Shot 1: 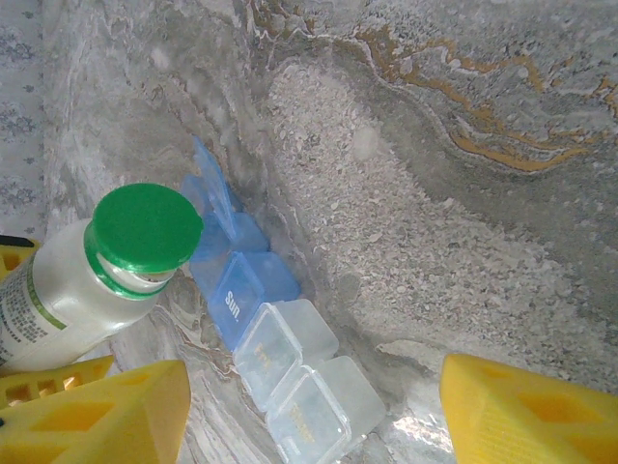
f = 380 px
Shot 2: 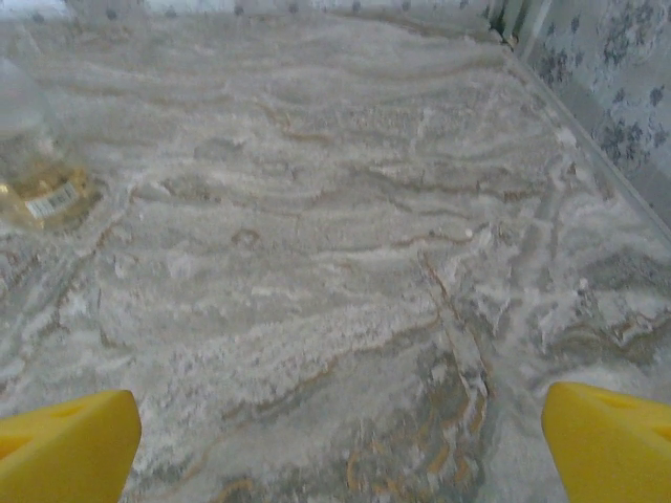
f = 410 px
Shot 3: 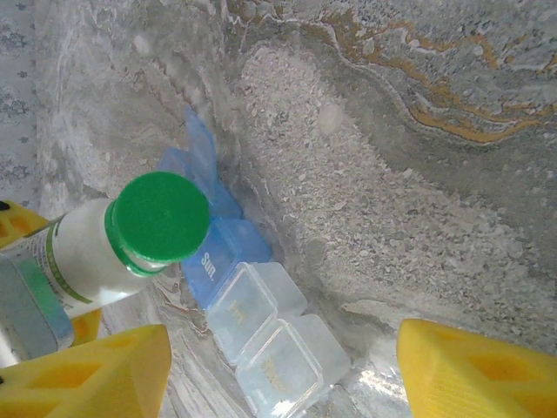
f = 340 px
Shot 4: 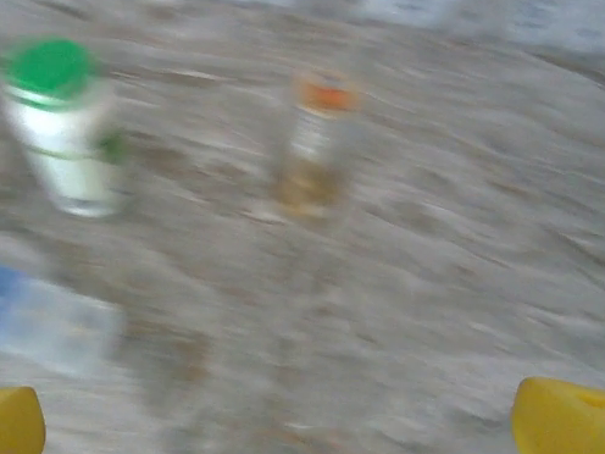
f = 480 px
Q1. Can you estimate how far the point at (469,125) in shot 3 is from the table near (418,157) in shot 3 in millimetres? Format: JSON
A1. {"estimate_mm": 17}

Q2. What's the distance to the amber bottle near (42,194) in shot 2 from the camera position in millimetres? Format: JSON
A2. {"estimate_mm": 205}

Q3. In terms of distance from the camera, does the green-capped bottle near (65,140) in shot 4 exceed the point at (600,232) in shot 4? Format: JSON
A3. {"estimate": false}

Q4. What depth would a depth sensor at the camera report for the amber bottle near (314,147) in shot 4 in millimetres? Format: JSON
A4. {"estimate_mm": 273}

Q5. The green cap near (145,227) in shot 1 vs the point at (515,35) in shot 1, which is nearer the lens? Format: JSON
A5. {"estimate": "point at (515,35) in shot 1"}

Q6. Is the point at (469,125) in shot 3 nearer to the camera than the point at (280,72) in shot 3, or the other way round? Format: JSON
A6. {"estimate": "point at (469,125) in shot 3"}

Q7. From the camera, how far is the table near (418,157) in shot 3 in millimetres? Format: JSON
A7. {"estimate_mm": 110}

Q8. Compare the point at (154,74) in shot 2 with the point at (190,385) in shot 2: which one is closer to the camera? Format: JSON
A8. {"estimate": "point at (190,385) in shot 2"}

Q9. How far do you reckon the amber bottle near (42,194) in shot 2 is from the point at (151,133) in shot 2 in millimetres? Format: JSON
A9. {"estimate_mm": 87}

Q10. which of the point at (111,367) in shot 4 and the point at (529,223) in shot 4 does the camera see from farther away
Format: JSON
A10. {"estimate": "point at (529,223) in shot 4"}

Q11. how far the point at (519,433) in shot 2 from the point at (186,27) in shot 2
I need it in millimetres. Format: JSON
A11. {"estimate_mm": 396}

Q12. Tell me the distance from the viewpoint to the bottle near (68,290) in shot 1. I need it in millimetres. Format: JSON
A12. {"estimate_mm": 141}

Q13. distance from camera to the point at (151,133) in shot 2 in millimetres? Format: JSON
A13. {"estimate_mm": 272}

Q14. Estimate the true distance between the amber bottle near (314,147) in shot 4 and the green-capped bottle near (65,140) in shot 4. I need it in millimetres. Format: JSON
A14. {"estimate_mm": 135}

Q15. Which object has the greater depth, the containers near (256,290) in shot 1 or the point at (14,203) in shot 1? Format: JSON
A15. {"estimate": "point at (14,203) in shot 1"}

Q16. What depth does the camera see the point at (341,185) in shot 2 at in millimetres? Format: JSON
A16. {"estimate_mm": 250}

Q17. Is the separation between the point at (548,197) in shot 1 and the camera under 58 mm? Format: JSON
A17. {"estimate": false}

